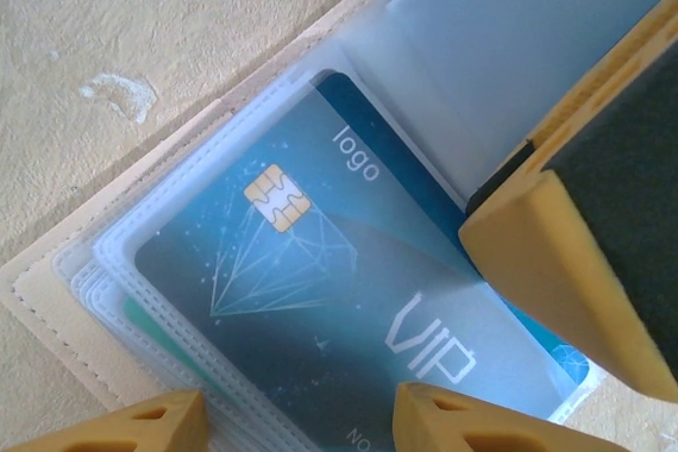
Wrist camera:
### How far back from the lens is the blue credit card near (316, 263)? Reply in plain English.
The distance from the camera to the blue credit card near (316, 263) is 3.8 inches.

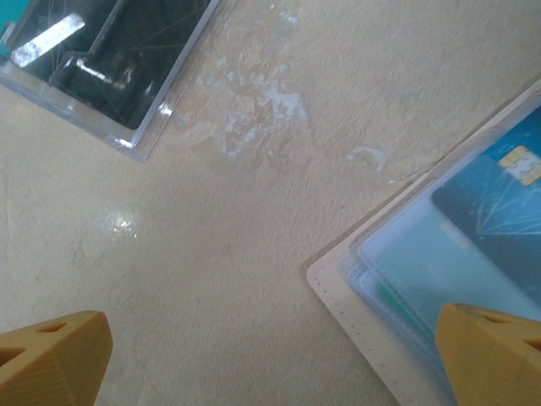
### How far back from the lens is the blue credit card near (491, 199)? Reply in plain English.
The distance from the camera to the blue credit card near (491, 199) is 4.1 inches.

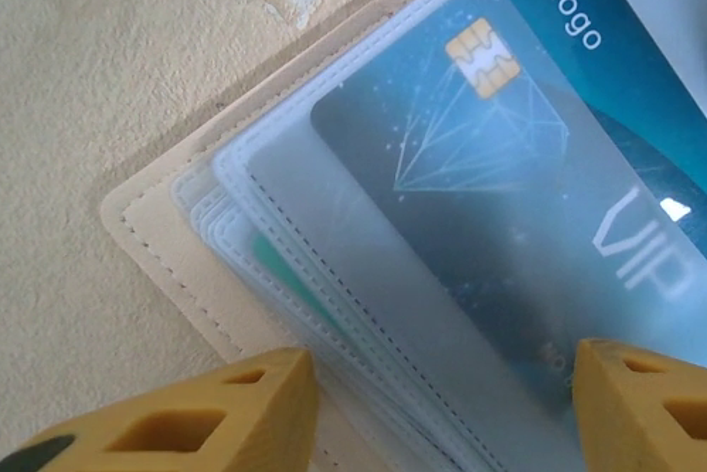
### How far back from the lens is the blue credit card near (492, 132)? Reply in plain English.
The distance from the camera to the blue credit card near (492, 132) is 3.9 inches.

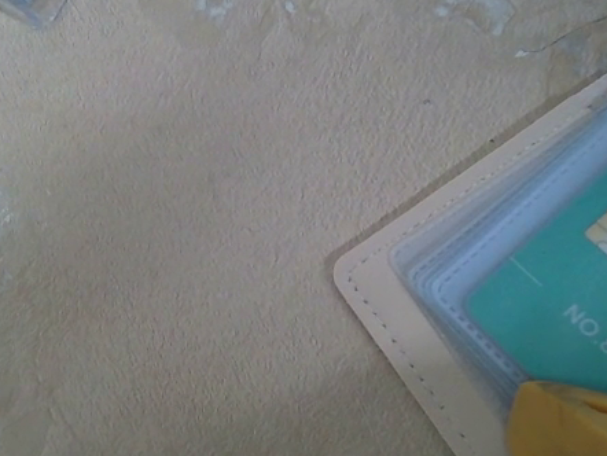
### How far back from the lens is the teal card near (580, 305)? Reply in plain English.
The distance from the camera to the teal card near (580, 305) is 3.6 inches.

